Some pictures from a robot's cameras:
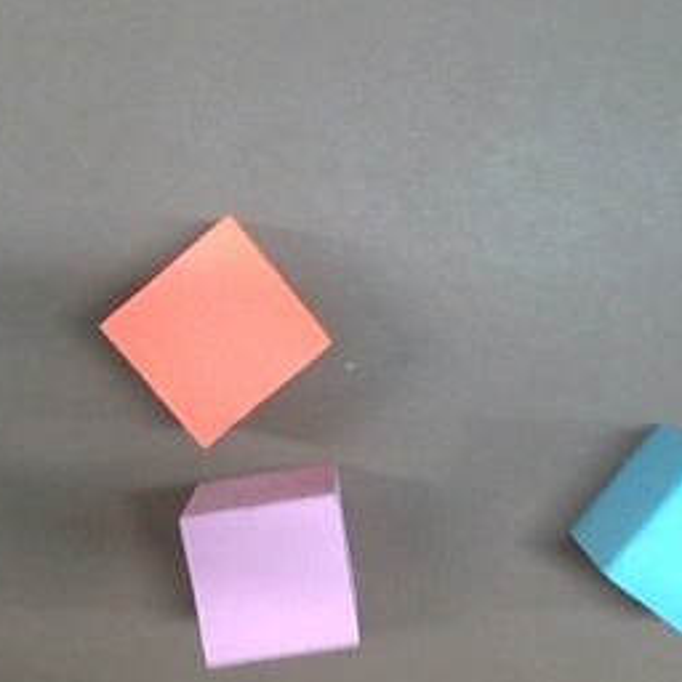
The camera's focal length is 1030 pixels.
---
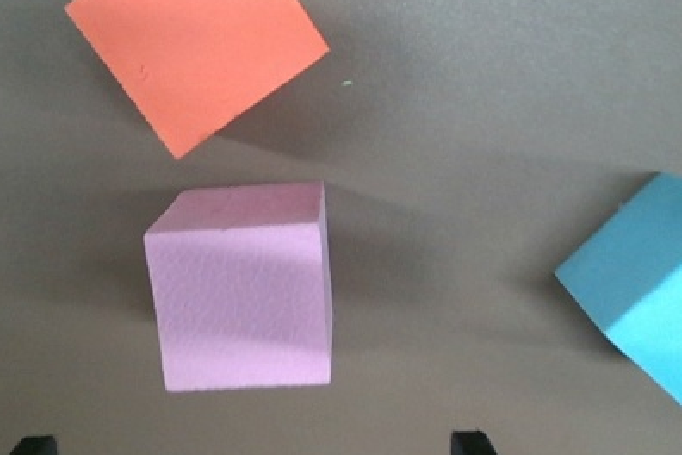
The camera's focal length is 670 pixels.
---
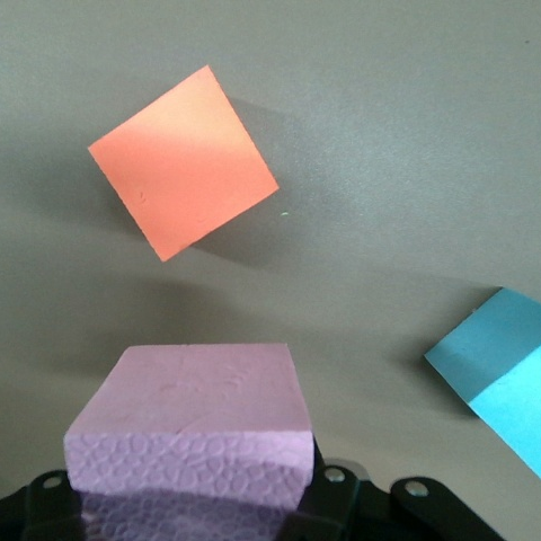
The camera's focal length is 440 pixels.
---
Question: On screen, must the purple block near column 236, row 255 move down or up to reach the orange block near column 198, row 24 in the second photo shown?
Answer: up

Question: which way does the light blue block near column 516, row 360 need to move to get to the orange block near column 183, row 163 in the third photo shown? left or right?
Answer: left

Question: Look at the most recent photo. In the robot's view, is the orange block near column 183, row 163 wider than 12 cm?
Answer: no

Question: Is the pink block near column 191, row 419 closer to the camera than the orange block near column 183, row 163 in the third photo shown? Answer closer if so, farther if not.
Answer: closer

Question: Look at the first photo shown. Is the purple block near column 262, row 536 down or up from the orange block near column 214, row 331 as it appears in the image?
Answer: down

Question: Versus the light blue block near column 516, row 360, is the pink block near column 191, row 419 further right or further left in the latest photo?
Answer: left

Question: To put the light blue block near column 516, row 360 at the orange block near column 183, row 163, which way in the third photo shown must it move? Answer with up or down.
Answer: up

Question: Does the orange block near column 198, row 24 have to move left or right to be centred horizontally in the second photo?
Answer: right

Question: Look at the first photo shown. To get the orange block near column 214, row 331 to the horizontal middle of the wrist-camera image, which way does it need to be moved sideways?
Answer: right

